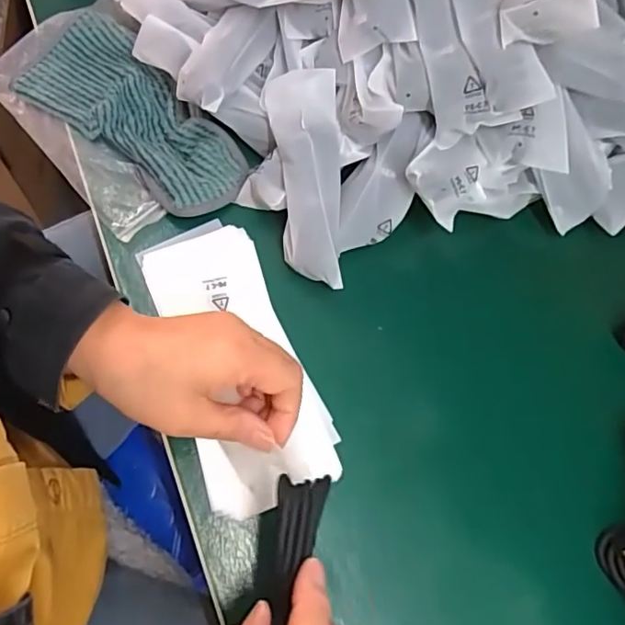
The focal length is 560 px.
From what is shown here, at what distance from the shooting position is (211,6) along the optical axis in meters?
0.40

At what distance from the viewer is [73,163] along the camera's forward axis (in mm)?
400

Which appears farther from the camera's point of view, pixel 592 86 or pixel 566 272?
pixel 566 272

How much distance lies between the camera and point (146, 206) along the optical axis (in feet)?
1.29

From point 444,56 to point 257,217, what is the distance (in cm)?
16.9

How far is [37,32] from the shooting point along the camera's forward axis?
41.9 cm

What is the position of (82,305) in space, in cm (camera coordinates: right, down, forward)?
(-12.5, -0.4, 29.2)

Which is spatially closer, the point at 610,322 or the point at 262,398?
the point at 262,398

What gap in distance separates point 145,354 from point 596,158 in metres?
0.35

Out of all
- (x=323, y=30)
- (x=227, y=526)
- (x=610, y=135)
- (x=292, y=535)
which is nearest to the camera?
(x=292, y=535)

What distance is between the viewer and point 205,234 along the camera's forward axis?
394 mm

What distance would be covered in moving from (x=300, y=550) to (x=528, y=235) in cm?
30.0

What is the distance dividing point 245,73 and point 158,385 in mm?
242

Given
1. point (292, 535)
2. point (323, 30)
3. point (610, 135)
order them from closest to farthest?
point (292, 535), point (323, 30), point (610, 135)

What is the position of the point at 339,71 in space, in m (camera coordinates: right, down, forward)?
(0.020, -0.176, 0.389)

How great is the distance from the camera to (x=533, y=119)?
0.36m

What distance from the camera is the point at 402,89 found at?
0.37 m

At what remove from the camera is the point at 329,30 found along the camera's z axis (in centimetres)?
39.3

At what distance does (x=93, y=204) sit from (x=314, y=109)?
177mm

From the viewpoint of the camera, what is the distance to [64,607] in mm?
334

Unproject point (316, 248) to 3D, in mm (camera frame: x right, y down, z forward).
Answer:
(1, -45, 381)

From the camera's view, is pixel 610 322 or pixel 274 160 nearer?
pixel 274 160

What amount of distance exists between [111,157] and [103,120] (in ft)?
0.10
